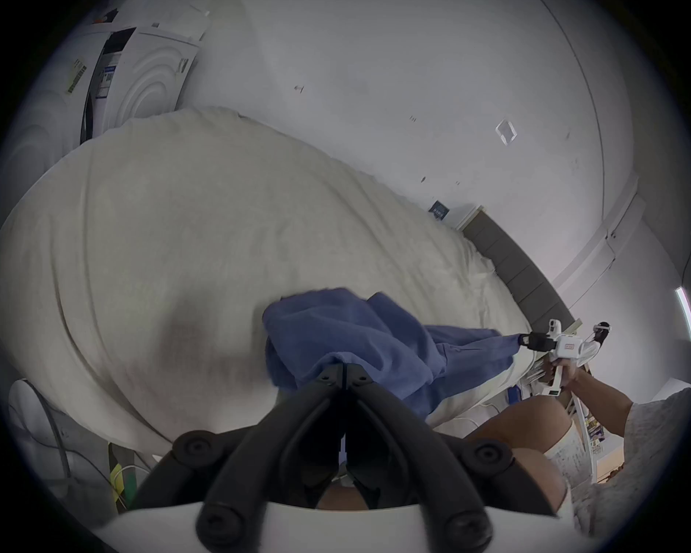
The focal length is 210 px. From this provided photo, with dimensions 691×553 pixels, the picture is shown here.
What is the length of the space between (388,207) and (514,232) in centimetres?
206.4

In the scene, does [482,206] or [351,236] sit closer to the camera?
[351,236]

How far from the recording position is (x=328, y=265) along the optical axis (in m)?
0.315

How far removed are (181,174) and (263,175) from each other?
0.179m

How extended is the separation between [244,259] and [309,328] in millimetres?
131

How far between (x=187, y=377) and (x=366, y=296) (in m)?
0.255

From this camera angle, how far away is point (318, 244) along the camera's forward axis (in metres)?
0.337

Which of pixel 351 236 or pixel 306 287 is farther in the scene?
pixel 351 236

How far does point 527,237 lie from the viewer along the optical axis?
6.271ft

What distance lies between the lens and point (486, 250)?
4.237ft

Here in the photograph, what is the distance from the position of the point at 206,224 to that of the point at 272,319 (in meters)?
0.167

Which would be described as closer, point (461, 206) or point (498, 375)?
point (498, 375)

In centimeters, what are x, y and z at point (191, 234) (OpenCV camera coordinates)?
(-19.0, -5.2, 20.7)

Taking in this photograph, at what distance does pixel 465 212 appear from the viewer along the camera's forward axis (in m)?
1.534

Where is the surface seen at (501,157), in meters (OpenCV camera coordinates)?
(1.242, -0.955, 1.167)

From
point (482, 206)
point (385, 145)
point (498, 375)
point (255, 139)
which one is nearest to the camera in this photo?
point (498, 375)

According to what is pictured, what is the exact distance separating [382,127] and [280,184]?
3.138 ft

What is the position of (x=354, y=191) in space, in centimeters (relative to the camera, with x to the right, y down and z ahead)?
(2.9, -28.2, 65.1)

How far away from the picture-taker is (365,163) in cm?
115.6

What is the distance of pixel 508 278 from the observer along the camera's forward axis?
1094 mm

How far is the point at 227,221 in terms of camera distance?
257 millimetres

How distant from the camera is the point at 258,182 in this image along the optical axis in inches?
14.41

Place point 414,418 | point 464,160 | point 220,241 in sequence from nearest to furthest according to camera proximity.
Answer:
1. point 414,418
2. point 220,241
3. point 464,160
